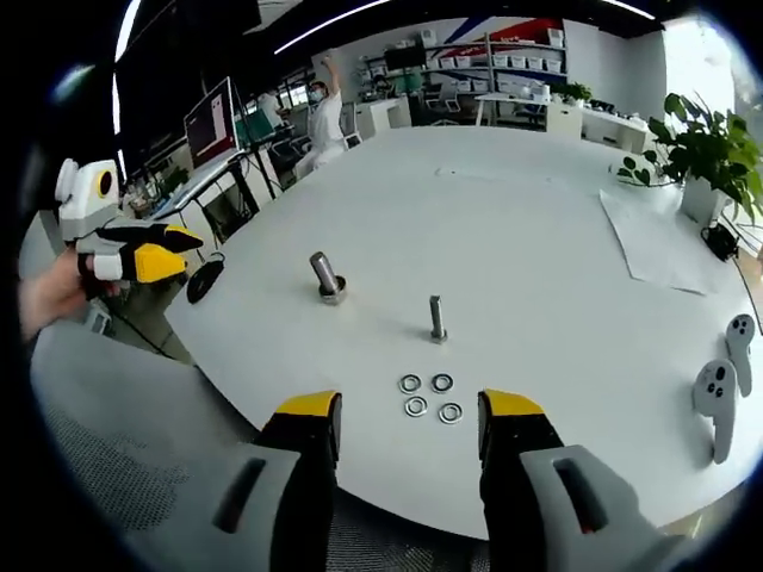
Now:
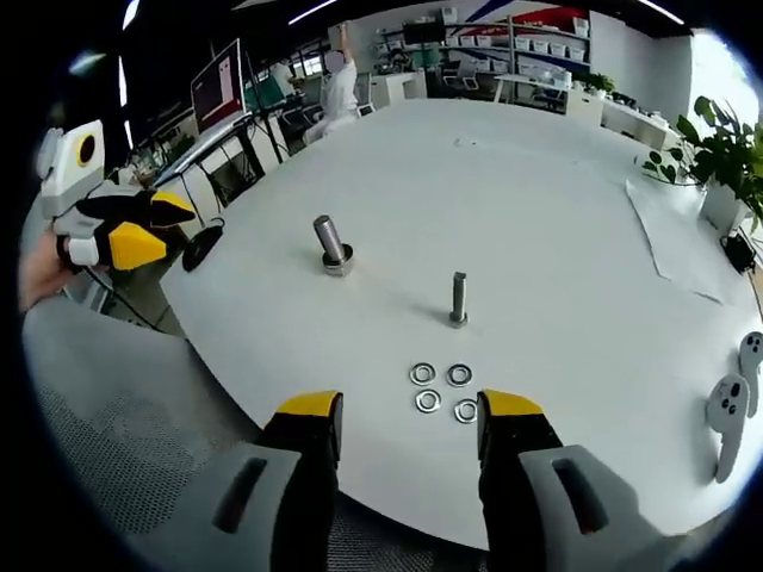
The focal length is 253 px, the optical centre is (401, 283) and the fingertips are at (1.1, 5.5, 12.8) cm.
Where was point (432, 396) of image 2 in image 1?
[419, 402]
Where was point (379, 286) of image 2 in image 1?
[370, 312]
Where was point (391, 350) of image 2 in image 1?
[382, 367]
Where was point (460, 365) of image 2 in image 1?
[442, 374]
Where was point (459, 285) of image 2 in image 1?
[435, 306]
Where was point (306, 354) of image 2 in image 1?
[308, 374]
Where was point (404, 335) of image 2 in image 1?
[392, 353]
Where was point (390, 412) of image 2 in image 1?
[383, 418]
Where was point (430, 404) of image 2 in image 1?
[418, 409]
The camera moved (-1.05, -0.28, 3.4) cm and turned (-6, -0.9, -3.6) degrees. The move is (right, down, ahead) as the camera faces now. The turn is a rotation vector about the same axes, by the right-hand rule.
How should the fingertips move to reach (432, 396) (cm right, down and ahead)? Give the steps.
In image 1: (419, 402)
Lens distortion: too large to triangulate
Depth ≈ 17.8 cm
Right of the camera ≈ 2.3 cm
Down from the camera ≈ 8.7 cm
Offset = (right, down, depth) − fingertips = (2.3, 8.7, 17.8) − (1.1, 5.5, 12.8) = (1.2, 3.2, 5.0) cm
If I closed now, would that point be between the fingertips? no
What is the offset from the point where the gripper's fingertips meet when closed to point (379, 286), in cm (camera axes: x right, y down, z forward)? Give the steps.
In image 1: (370, 312)
Lens distortion: small
Without the rotation = (370, 312) rotated by (6, 0.9, 3.6) degrees = (373, 284)
Disparity in x = 373 − 379 = -6 px, too small to triangulate
Depth ≈ 25.6 cm
Right of the camera = (x − centre x) × depth / focal length = (379 − 401) × 25.6 / 253 = -2.2 cm
Down from the camera = (y − centre y) × depth / focal length = (286 − 283) × 25.6 / 253 = 0.3 cm
Offset = (right, down, depth) − fingertips = (-2.2, 0.3, 25.6) − (1.1, 5.5, 12.8) = (-3.3, -5.2, 12.8) cm
If I closed now, would that point be between the fingertips? no
